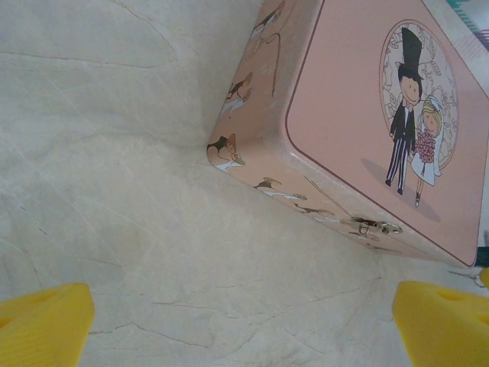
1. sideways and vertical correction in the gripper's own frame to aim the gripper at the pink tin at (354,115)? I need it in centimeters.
Right 6.8 cm; up 3.1 cm
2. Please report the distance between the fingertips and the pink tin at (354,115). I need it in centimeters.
13.3 cm
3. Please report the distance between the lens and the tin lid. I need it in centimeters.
19.9 cm
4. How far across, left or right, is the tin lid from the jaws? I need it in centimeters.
Right 9.8 cm
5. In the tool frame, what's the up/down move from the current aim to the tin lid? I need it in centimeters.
Up 2.9 cm
